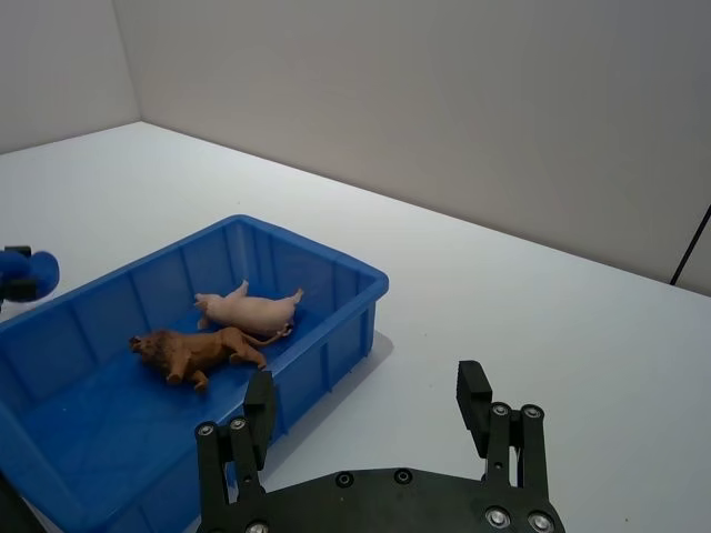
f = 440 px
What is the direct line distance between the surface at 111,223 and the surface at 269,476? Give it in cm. about 42.2 cm
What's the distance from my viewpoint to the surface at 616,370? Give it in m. about 0.357 m
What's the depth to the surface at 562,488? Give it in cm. about 27.4 cm
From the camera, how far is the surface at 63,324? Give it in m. about 0.314 m
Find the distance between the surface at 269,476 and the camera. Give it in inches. about 10.9 in
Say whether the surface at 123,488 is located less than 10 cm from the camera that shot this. nope
